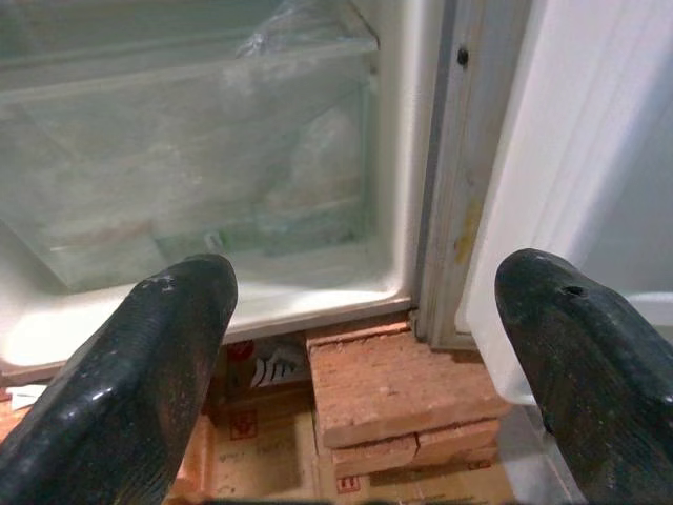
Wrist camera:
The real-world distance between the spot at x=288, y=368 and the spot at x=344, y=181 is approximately 13.4 in.
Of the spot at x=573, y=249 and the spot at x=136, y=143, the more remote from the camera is the spot at x=136, y=143.
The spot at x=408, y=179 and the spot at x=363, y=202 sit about 5.0 in from each other.
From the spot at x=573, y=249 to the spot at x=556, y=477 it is 18.9 in.
